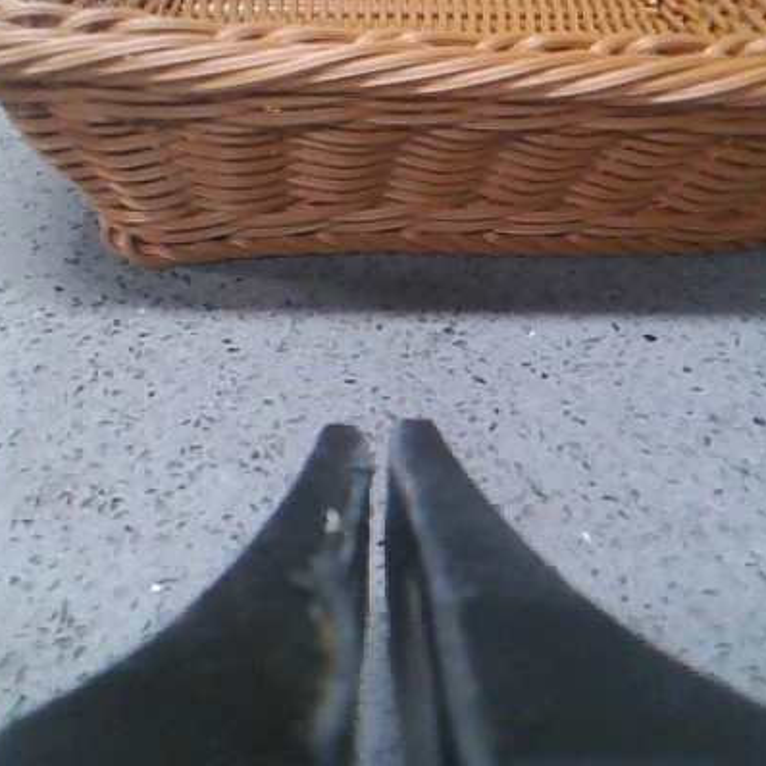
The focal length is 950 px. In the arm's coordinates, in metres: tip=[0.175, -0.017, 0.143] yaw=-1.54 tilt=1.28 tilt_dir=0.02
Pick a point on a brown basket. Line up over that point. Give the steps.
Brown basket: pixel (274, 45)
Where the gripper would land: (349, 715)
Gap right in the picture ≈ -0.019 m
Gap up in the picture ≈ 0.086 m
Picture right, in the arm's axes = (cos(yaw), sin(yaw)) = (cos(-1.54), sin(-1.54)) = (0.031, -1.000)
Picture up, in the arm's axes = (-sin(yaw), cos(yaw)) = (1.000, 0.031)
Move = gap right * picture right + gap up * picture up = -0.019 * (0.031, -1.000) + 0.086 * (1.000, 0.031) = (0.085, 0.022) m
Goal = tip + move = (0.175, -0.017) + (0.085, 0.022) = (0.260, 0.005) m
Length of the move = sqrt(0.085^2 + 0.022^2) = 0.088 m
Lined up already (within 0.02 m)? 0.088 >= 0.02, so no
